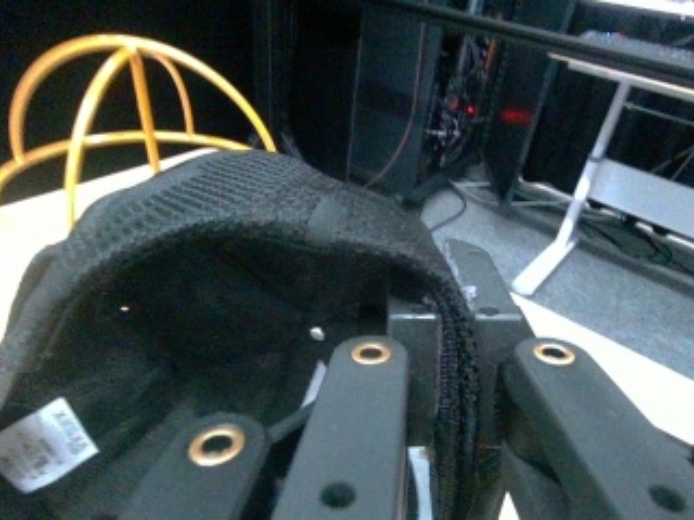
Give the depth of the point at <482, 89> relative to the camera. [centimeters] 198.7 centimeters.
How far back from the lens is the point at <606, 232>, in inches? 74.6 inches.
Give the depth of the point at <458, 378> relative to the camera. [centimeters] 8.3 centimeters.
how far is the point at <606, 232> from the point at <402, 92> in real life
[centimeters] 107.5 centimeters.
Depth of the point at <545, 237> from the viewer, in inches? 72.5 inches.
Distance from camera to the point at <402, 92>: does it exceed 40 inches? Yes.
